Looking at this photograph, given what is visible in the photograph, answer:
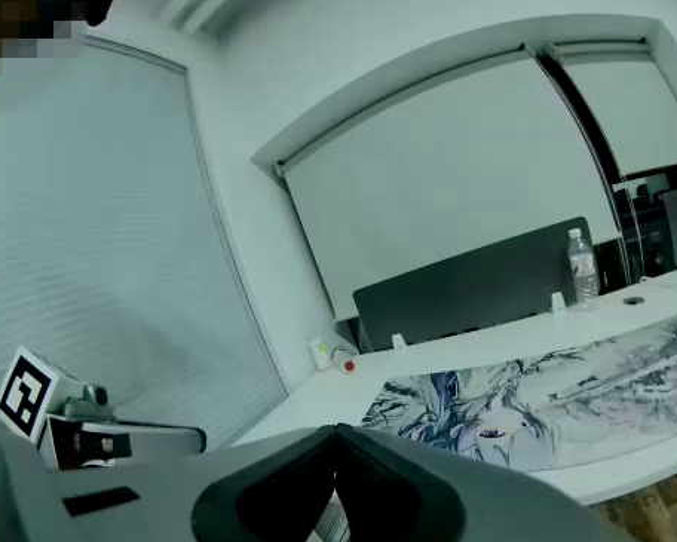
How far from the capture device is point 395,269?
0.90 meters

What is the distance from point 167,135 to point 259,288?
27.07 inches

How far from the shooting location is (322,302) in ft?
3.51

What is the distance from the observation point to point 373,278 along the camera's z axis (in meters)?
0.95

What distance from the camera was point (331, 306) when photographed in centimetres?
111.3

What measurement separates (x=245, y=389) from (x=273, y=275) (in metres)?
0.43

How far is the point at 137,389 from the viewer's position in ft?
1.21

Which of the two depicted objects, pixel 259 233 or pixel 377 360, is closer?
pixel 377 360

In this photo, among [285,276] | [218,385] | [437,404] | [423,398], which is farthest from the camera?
[285,276]

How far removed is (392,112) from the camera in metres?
0.86

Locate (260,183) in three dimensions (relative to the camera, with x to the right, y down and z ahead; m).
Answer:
(-0.356, -0.413, 1.005)

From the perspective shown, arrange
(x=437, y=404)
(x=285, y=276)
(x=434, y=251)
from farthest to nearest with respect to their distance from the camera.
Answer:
(x=285, y=276)
(x=434, y=251)
(x=437, y=404)

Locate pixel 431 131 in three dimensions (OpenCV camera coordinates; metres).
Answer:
(0.356, -0.559, 0.804)

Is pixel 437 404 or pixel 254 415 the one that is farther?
pixel 254 415

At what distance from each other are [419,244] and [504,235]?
31.9 cm

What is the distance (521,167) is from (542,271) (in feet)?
1.36

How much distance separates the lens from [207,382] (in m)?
0.52

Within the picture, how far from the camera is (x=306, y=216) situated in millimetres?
1061

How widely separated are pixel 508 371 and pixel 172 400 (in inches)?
31.01

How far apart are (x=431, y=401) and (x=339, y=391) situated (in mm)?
290

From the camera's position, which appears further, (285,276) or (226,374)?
(285,276)

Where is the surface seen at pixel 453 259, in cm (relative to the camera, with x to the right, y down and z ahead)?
(34.7, -4.4, 64.3)

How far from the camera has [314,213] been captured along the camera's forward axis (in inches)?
41.07
